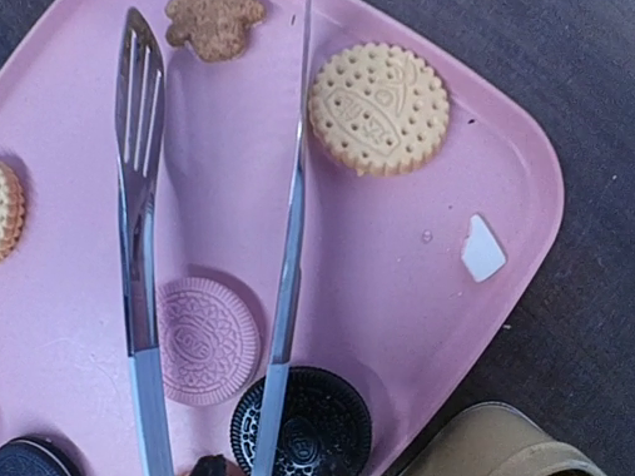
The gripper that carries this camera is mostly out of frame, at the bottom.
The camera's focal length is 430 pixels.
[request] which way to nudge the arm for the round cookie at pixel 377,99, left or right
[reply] Right.
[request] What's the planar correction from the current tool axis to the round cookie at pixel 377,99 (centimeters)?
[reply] Right by 3.6 centimeters; up by 7.8 centimeters.
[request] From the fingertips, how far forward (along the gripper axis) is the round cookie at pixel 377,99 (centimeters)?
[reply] 7.8 centimeters.
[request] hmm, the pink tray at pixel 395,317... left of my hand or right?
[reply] Right.
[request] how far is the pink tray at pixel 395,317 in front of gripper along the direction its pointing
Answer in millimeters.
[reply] 52 millimeters.
